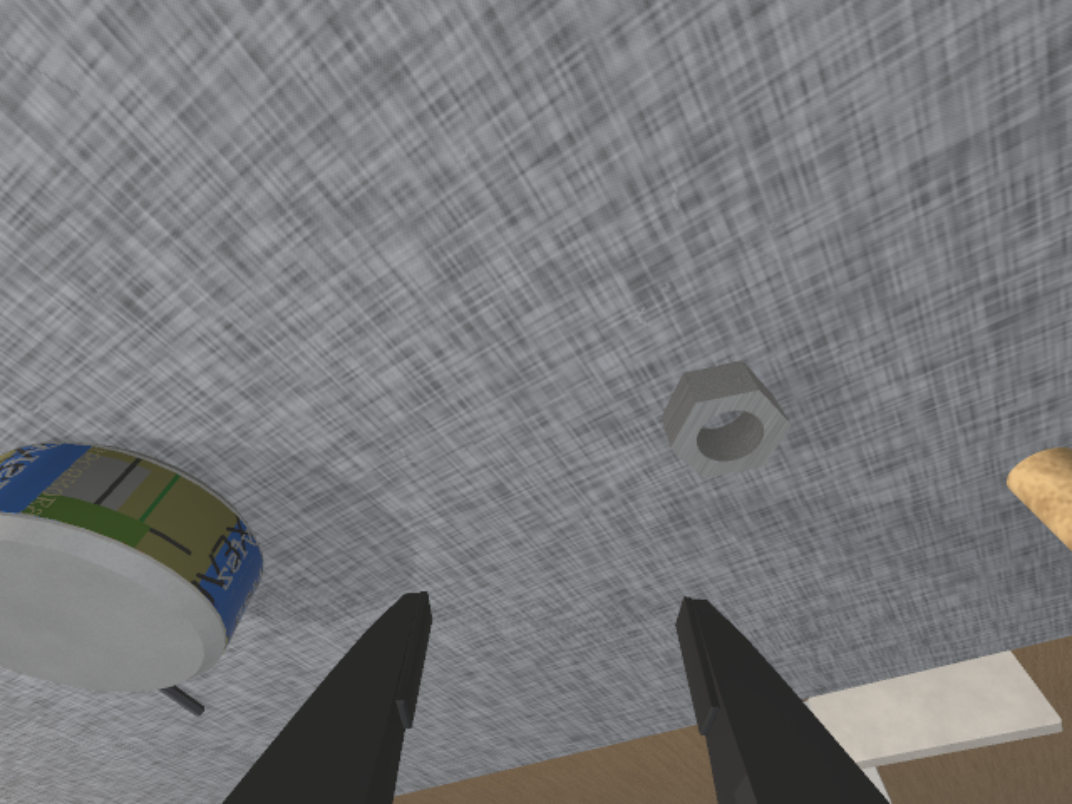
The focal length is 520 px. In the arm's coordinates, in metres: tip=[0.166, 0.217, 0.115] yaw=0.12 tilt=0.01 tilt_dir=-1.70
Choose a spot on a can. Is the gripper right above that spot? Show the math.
Can: pixel (118, 568)
Going straight down, the gripper lands at: (552, 488)
Error right in the image ≈ -0.111 m
Error up in the image ≈ 0.002 m
Image right, in the arm's axes = (cos(yaw), sin(yaw)) = (cos(0.12), sin(0.12)) = (0.993, 0.120)
Image up, in the arm's axes = (-sin(yaw), cos(yaw)) = (-0.120, 0.993)
Move = error right × image right + error up × image up = -0.111 × (0.993, 0.120) + 0.002 × (-0.120, 0.993) = (-0.110, -0.011) m
Goal = tip + move = (0.166, 0.217) + (-0.110, -0.011) = (0.056, 0.206) m
Length of the move = √((-0.110)² + (-0.011)²) = 0.111 m
Lined up (within 0.02 m)? 0.111 ≥ 0.02, so no
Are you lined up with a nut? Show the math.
Nut: pixel (732, 438)
Going straight down, the gripper lands at: (552, 488)
Error right in the image ≈ 0.048 m
Error up in the image ≈ 0.027 m
Image right, in the arm's axes = (cos(yaw), sin(yaw)) = (cos(0.12), sin(0.12)) = (0.993, 0.120)
Image up, in the arm's axes = (-sin(yaw), cos(yaw)) = (-0.120, 0.993)
Move = error right × image right + error up × image up = 0.048 × (0.993, 0.120) + 0.027 × (-0.120, 0.993) = (0.044, 0.033) m
Goal = tip + move = (0.166, 0.217) + (0.044, 0.033) = (0.210, 0.250) m
Length of the move = √(0.044² + 0.033²) = 0.055 m
Lined up (within 0.02 m)? 0.055 ≥ 0.02, so no
